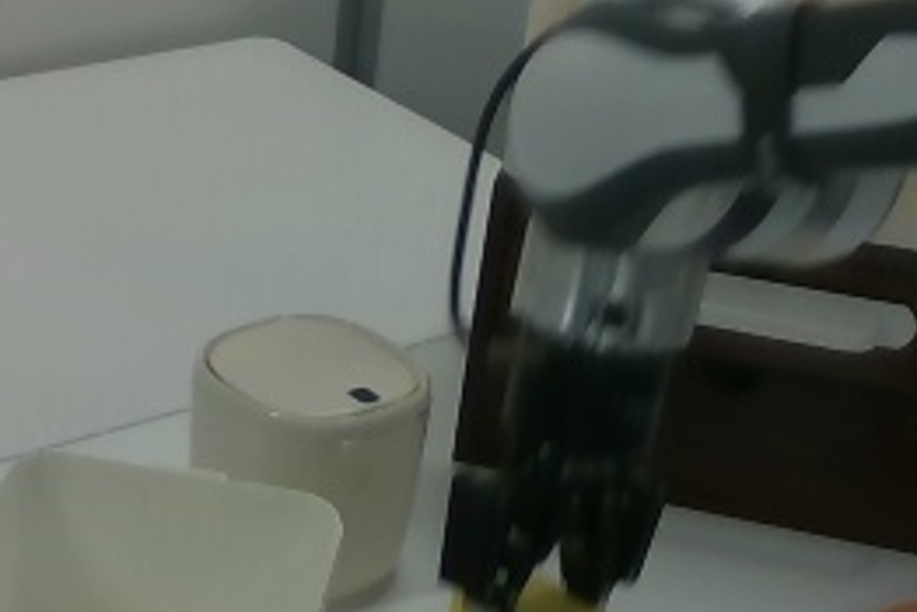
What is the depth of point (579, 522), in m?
1.043
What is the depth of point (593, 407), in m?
0.995
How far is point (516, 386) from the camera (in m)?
1.017
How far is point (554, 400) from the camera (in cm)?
99.9
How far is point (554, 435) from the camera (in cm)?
100.2
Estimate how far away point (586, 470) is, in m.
1.033
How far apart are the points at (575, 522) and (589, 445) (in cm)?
5.4
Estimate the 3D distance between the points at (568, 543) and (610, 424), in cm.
7.3
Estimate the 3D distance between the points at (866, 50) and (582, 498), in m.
0.331
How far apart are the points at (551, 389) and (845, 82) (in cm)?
27.1
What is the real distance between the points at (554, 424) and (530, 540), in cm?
6.1
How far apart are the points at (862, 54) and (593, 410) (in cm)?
27.5
